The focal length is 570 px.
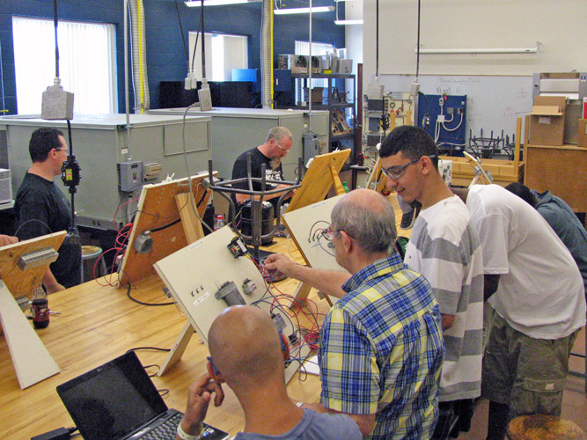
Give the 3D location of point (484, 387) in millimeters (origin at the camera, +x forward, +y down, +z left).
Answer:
(2371, 703, -801)

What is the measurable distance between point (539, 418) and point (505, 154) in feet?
20.9

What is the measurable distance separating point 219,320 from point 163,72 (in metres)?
8.18

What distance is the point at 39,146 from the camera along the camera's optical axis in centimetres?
344

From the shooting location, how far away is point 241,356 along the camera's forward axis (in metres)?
1.10

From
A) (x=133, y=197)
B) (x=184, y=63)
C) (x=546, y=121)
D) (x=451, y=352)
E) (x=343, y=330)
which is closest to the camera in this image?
(x=343, y=330)

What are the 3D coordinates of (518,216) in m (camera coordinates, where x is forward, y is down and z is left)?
(2.00, -0.01, -0.80)

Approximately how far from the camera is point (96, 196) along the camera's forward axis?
443 cm

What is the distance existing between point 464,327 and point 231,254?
36.6 inches

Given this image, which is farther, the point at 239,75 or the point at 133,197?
the point at 239,75

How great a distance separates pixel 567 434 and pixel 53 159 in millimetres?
3088

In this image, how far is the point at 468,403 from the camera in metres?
2.68

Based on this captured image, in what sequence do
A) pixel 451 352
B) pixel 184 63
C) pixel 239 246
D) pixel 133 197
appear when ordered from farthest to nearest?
pixel 184 63
pixel 133 197
pixel 239 246
pixel 451 352

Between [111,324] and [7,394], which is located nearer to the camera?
[7,394]

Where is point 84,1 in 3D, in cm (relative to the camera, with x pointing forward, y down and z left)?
(746, -288, 276)

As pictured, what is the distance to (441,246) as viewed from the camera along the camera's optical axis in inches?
68.9

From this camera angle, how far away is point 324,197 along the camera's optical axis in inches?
156

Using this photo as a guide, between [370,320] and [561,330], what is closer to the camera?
[370,320]

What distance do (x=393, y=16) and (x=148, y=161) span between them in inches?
231

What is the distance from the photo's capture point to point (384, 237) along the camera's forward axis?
142 centimetres

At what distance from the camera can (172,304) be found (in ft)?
8.86

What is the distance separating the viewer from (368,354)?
125 cm

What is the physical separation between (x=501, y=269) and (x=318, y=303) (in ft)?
3.32
